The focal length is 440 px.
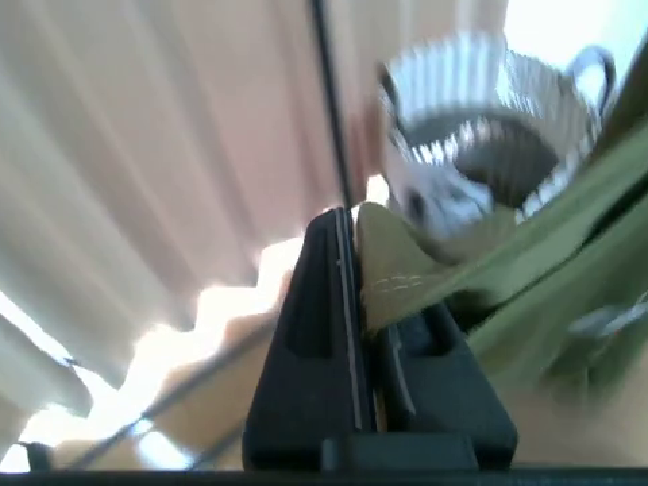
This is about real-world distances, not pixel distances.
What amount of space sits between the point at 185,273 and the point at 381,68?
596mm

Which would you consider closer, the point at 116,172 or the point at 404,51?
the point at 116,172

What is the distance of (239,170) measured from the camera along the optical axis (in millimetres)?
834

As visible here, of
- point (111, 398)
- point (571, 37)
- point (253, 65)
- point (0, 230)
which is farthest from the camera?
point (571, 37)

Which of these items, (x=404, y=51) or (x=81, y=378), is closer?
(x=81, y=378)

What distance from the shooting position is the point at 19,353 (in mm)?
710

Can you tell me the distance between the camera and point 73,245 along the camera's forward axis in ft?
2.259

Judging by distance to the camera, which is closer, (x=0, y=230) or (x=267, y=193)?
(x=0, y=230)

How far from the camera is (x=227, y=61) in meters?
0.703

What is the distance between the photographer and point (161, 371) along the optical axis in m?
0.923

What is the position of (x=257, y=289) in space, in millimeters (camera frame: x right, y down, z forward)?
(-155, 108, 1022)

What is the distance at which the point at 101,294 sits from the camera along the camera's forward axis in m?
0.771

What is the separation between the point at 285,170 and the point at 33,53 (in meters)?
0.469

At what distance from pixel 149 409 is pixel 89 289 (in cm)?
28.6

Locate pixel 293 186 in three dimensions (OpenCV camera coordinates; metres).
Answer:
(-0.064, -0.120, 0.938)

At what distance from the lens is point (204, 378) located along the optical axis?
903mm

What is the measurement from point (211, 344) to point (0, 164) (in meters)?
0.537

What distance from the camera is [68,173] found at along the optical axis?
0.627m

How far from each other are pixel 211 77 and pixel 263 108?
116mm

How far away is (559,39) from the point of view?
1.114 metres

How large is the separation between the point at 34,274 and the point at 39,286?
24 mm

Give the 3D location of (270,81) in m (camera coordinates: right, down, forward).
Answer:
(-0.093, -0.284, 0.769)

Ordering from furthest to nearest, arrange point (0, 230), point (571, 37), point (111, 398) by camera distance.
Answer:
1. point (571, 37)
2. point (111, 398)
3. point (0, 230)
